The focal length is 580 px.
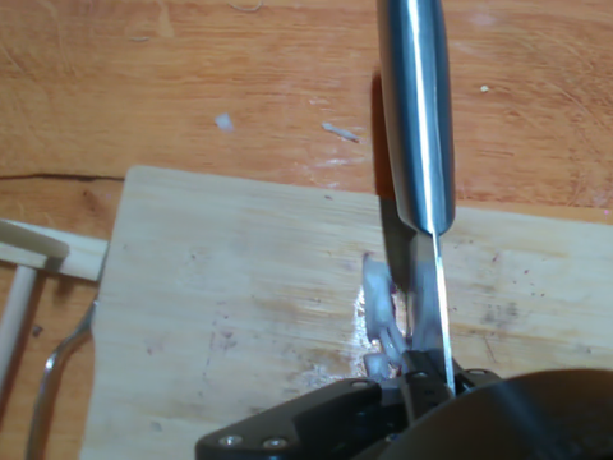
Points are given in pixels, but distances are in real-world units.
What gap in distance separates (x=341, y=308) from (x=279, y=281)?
0.031 meters

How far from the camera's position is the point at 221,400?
0.255 metres

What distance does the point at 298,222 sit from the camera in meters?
0.269

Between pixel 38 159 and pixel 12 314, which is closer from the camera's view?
pixel 12 314

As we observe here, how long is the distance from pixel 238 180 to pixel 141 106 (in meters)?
0.076

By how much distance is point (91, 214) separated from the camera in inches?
11.76

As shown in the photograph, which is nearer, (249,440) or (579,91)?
(249,440)

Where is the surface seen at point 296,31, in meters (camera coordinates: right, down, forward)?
(-0.005, -0.106, 0.311)

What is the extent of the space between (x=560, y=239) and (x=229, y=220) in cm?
15.1

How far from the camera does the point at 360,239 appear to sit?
0.265m

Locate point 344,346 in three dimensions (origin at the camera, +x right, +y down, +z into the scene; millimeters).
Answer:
(17, 52, 254)

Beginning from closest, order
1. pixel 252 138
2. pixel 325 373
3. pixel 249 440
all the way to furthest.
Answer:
1. pixel 249 440
2. pixel 325 373
3. pixel 252 138

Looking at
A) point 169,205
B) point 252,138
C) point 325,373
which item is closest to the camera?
point 325,373

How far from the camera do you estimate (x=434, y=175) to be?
182 mm

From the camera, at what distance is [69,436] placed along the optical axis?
27.5cm

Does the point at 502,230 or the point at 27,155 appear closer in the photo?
the point at 502,230

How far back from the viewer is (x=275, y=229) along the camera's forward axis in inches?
10.60

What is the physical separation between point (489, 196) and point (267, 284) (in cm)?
11.7

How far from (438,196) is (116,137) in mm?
192

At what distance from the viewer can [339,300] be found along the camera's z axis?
0.850 feet

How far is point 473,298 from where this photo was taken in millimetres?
254

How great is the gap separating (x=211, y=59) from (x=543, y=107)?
0.174 metres

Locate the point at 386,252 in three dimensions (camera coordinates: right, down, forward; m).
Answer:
(0.036, 0.010, 0.262)
